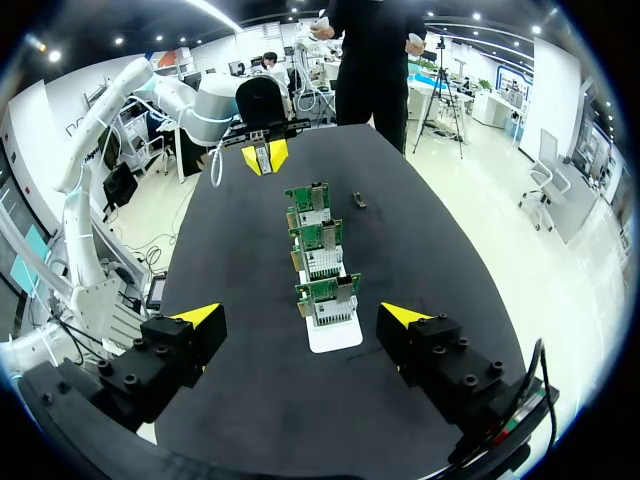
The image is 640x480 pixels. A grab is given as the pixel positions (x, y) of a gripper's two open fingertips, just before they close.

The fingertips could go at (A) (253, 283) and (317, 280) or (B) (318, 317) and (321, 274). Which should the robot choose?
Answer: B

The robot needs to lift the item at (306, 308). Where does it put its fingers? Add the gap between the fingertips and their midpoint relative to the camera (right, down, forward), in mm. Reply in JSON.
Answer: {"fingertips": [[293, 296], [363, 288]], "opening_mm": 74, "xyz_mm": [22, 62, 215]}

